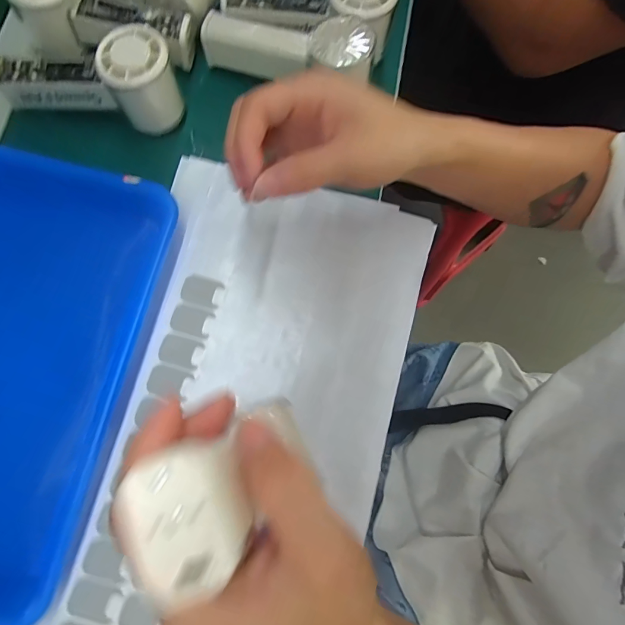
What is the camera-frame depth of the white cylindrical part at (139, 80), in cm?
32.5
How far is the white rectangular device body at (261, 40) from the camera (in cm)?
34.0
